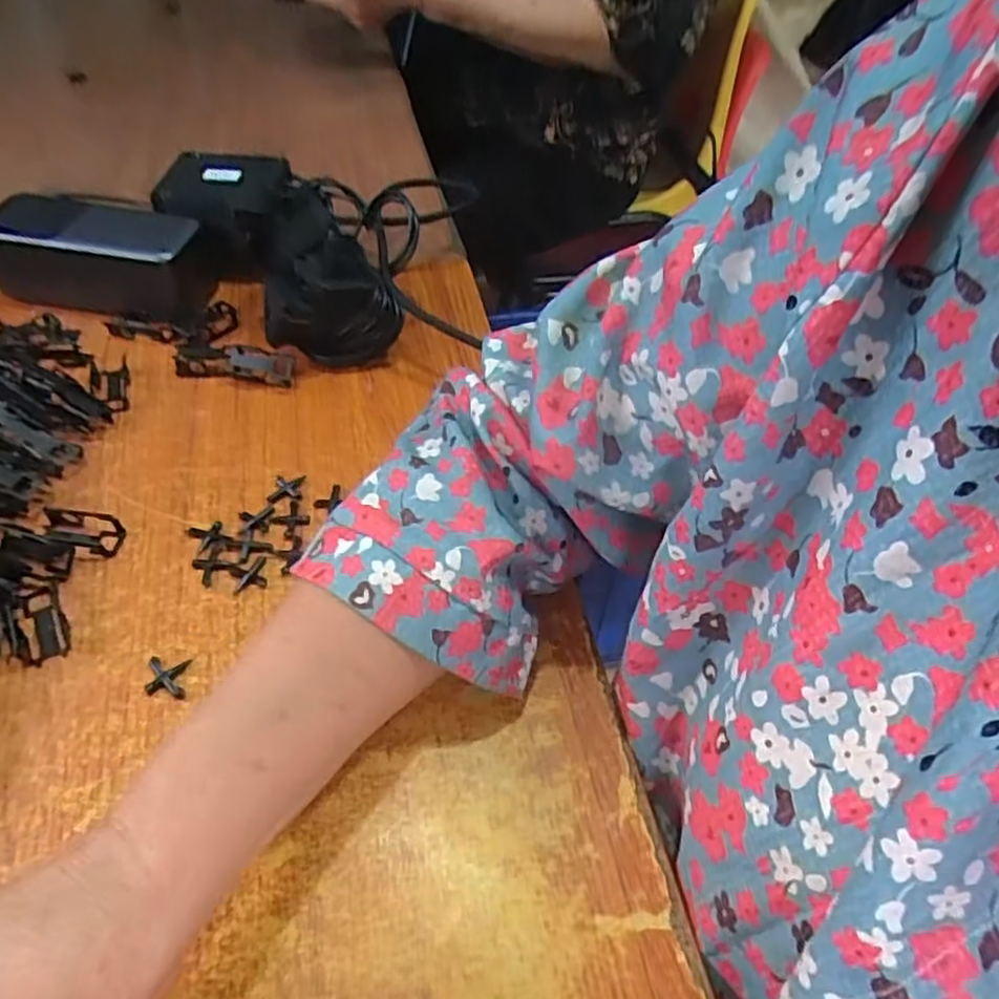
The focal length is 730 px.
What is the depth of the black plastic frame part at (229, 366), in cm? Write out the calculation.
Edge pixels: (173, 357), (294, 370)
Physical size: about 7.4 cm
Size in the image = sqrt((294 - 173)^2 + (370 - 357)^2) = 122 px
Depth = focal length * physical size / size in the image = 730 * 7.4 / 122 = 44.3 cm
